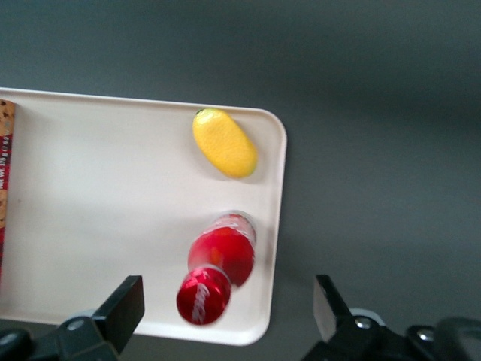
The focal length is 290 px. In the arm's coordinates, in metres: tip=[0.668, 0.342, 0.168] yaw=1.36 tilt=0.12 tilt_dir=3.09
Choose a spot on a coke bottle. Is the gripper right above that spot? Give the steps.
Coke bottle: at (216, 268)
Spot straight below the gripper: (229, 267)
Error right in the image ≈ -0.007 m
Error up in the image ≈ 0.001 m
Image right, in the arm's axes = (cos(yaw), sin(yaw)) = (cos(1.36), sin(1.36)) = (0.209, 0.978)
Image up, in the arm's axes = (-sin(yaw), cos(yaw)) = (-0.978, 0.209)
Move = error right × image right + error up × image up = -0.007 × (0.209, 0.978) + 0.001 × (-0.978, 0.209) = (-0.002, -0.007) m
Target = tip + move = (0.668, 0.342) + (-0.002, -0.007) = (0.666, 0.335) m
Length of the move = √((-0.002)² + (-0.007)²) = 0.007 m
Lined up (within 0.02 m)? 0.007 < 0.02, so yes
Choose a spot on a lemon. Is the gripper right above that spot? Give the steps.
Lemon: at (224, 143)
Spot straight below the gripper: (229, 267)
Error right in the image ≈ -0.012 m
Error up in the image ≈ 0.091 m
Image right, in the arm's axes = (cos(yaw), sin(yaw)) = (cos(1.36), sin(1.36)) = (0.209, 0.978)
Image up, in the arm's axes = (-sin(yaw), cos(yaw)) = (-0.978, 0.209)
Move = error right × image right + error up × image up = -0.012 × (0.209, 0.978) + 0.091 × (-0.978, 0.209) = (-0.092, 0.007) m
Target = tip + move = (0.668, 0.342) + (-0.092, 0.007) = (0.576, 0.349) m
Length of the move = √((-0.092)² + 0.007²) = 0.092 m
Lined up (within 0.02 m)? 0.092 ≥ 0.02, so no
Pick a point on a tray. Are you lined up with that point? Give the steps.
Tray: at (113, 226)
Spot straight below the gripper: (229, 267)
Error right in the image ≈ -0.151 m
Error up in the image ≈ 0.002 m
Image right, in the arm's axes = (cos(yaw), sin(yaw)) = (cos(1.36), sin(1.36)) = (0.209, 0.978)
Image up, in the arm's axes = (-sin(yaw), cos(yaw)) = (-0.978, 0.209)
Move = error right × image right + error up × image up = -0.151 × (0.209, 0.978) + 0.002 × (-0.978, 0.209) = (-0.034, -0.147) m
Target = tip + move = (0.668, 0.342) + (-0.034, -0.147) = (0.634, 0.195) m
Length of the move = √((-0.034)² + (-0.147)²) = 0.151 m
Lined up (within 0.02 m)? 0.151 ≥ 0.02, so no
